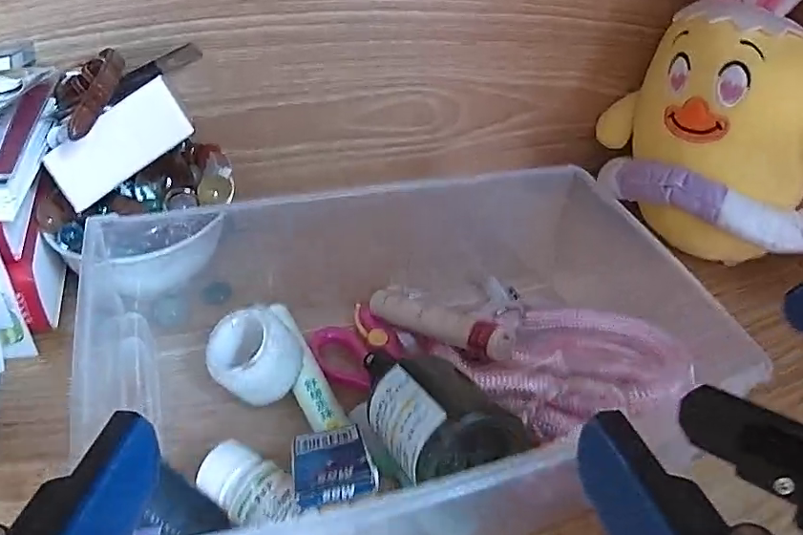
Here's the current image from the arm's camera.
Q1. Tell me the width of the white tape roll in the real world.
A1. 4.4 centimeters.

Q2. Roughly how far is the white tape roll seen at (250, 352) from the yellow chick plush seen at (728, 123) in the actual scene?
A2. 30.4 centimeters.

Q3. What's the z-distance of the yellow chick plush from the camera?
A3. 30.4 centimeters.

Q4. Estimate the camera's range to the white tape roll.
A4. 25.7 centimeters.

